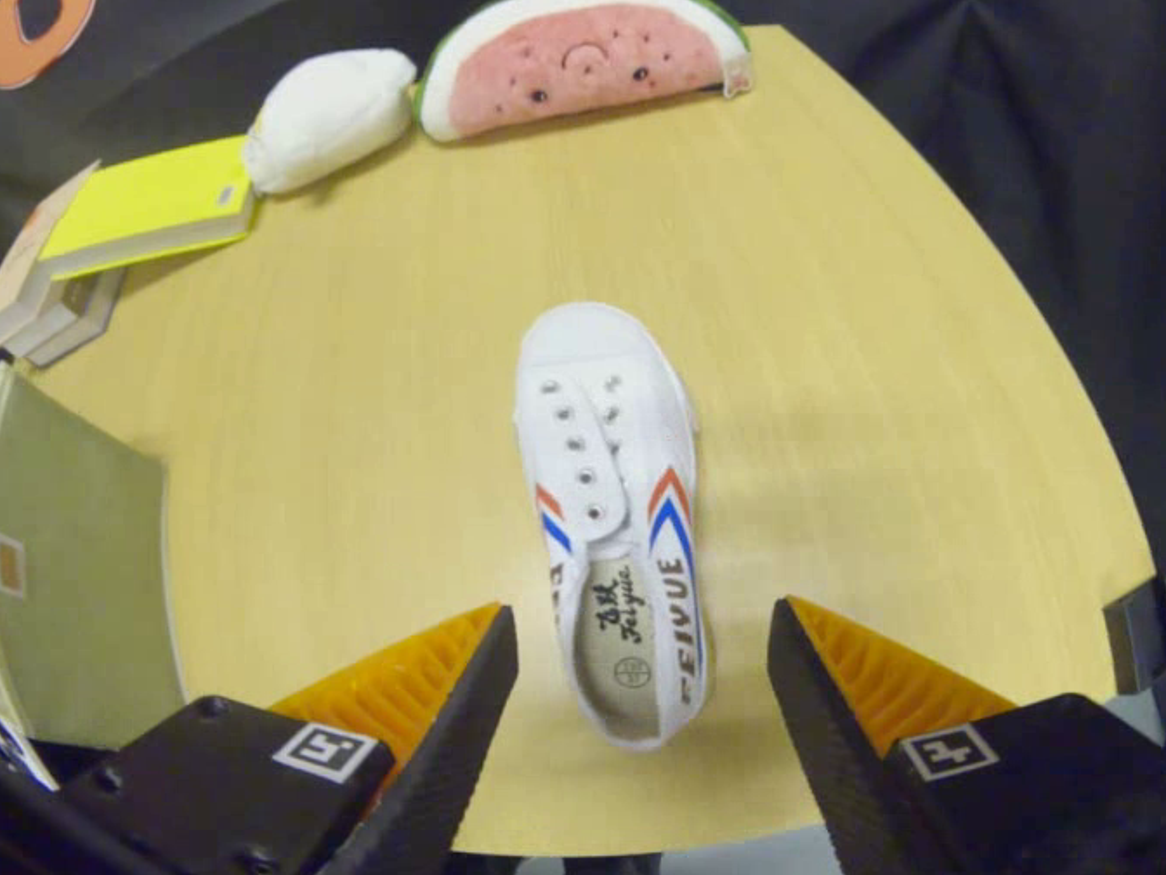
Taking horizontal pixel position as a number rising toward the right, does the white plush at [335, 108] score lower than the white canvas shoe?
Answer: yes
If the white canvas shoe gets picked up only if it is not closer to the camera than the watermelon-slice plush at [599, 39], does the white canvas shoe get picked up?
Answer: no
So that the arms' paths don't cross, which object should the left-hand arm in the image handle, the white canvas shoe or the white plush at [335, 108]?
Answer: the white plush
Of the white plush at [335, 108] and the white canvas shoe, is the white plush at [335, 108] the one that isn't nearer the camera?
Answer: yes
